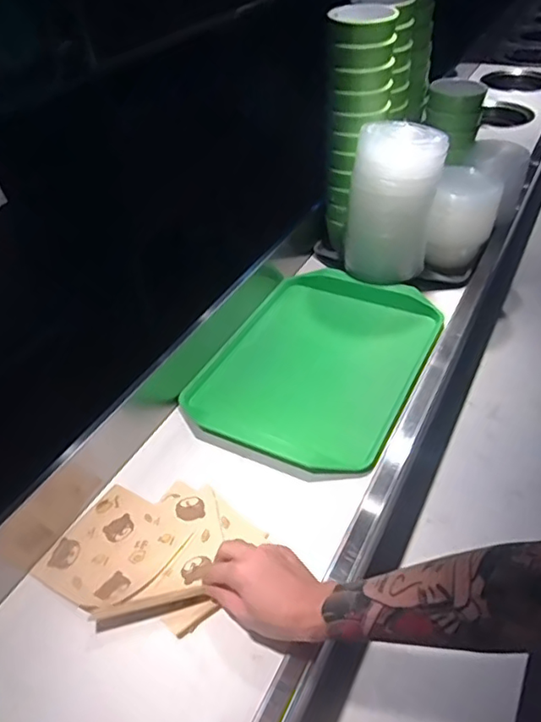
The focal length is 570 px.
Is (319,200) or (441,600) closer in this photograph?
(441,600)

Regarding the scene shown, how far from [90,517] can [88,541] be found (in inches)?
1.26

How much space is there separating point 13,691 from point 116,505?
215mm

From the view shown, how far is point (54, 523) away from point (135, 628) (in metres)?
0.176

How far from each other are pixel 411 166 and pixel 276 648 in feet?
2.334

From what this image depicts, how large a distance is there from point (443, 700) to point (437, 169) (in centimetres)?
74.5

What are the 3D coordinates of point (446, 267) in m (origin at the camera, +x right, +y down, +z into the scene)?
(0.330, -0.175, 1.067)

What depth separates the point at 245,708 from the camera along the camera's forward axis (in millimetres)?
537

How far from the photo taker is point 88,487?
0.735 metres

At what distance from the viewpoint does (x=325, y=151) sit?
1016mm

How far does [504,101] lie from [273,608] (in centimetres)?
185.3

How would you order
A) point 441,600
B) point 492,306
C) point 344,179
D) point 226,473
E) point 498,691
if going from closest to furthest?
point 441,600, point 498,691, point 226,473, point 344,179, point 492,306

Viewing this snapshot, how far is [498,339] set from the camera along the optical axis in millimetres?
1095

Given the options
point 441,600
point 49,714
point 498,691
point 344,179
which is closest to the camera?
point 441,600

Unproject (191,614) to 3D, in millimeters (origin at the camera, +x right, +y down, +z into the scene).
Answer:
(-84, 268, 603)

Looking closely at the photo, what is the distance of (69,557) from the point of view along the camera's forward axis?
2.164 feet

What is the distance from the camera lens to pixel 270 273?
1.098 meters

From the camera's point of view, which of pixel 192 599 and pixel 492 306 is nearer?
pixel 192 599

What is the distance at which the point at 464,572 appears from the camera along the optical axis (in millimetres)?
431

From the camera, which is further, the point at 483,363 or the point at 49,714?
the point at 483,363

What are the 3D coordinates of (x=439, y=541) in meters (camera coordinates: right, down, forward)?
(0.232, 0.247, 0.781)

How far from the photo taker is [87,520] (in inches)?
27.22

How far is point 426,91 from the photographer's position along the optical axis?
113.2cm
